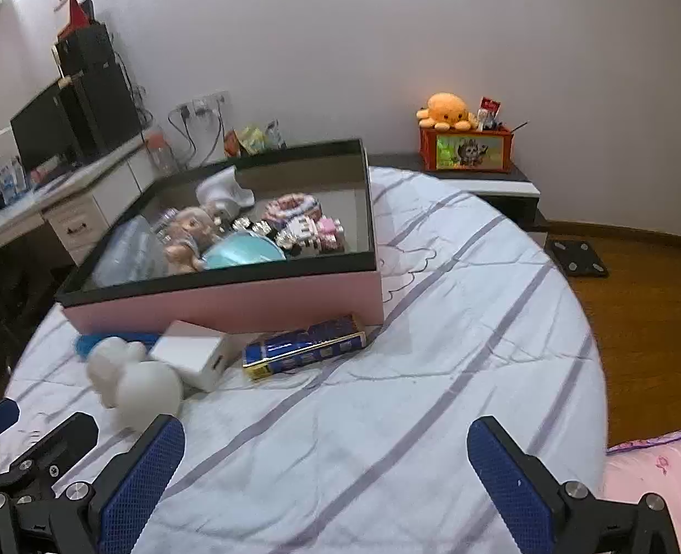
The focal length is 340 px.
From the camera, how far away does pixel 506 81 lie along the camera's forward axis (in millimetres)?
1071

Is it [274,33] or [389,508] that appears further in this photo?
[274,33]

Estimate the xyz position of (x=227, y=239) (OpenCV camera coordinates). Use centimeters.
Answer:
(-8.9, -3.1, 25.8)

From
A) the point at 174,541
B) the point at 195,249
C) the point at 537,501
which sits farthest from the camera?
the point at 195,249

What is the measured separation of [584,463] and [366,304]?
0.167m

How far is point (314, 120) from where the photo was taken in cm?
126.0

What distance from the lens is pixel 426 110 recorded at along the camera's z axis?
108.5cm

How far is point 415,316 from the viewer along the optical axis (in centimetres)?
22.7

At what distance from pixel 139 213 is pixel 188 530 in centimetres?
36.0

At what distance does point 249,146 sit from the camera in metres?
1.109

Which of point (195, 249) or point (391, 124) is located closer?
point (195, 249)

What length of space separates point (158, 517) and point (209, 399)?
0.277 feet

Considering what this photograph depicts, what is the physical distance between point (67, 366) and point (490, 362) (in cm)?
34.7

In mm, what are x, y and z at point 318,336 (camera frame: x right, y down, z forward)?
(-14, 37, 211)

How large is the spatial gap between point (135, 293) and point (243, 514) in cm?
17.0

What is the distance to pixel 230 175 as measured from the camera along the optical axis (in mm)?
343

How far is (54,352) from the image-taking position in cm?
24.6

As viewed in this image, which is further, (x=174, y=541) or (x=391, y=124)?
(x=391, y=124)

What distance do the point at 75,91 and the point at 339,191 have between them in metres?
1.208

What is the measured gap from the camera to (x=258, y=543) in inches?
4.86

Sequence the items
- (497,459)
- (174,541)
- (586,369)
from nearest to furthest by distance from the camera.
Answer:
(497,459) < (174,541) < (586,369)

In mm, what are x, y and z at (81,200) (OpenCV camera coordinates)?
(-877, -301, 898)

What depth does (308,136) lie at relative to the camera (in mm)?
1300
